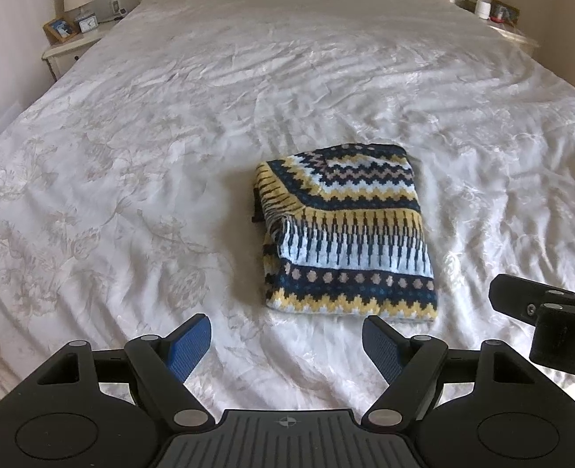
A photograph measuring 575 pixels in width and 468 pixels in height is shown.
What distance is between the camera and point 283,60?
2.363 ft

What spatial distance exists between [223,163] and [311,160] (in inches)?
5.43

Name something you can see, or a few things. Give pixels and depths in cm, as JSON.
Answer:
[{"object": "bed", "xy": [114, 171], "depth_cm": 48.1}, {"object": "folded patterned knit sweater", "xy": [345, 238], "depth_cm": 36.2}]

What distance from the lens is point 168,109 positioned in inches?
23.29

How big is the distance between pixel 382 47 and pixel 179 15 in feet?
2.669

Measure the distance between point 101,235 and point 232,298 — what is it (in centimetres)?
21.8

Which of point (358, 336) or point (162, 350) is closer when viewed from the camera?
point (162, 350)

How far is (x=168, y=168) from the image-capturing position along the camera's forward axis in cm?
48.5

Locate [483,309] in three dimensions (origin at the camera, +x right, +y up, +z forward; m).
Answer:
(0.243, -0.091, 0.348)

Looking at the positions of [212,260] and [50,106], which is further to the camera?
[50,106]

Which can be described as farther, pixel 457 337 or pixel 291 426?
pixel 457 337

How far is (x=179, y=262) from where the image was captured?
37.9cm

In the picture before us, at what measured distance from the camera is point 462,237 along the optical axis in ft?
1.313

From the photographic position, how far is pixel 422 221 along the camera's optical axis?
41.8 centimetres

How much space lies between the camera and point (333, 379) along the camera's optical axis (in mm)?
314

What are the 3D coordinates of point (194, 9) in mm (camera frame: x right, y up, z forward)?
(-375, 917, 1077)

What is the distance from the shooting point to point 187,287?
35.6 centimetres

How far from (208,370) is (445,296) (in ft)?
0.923
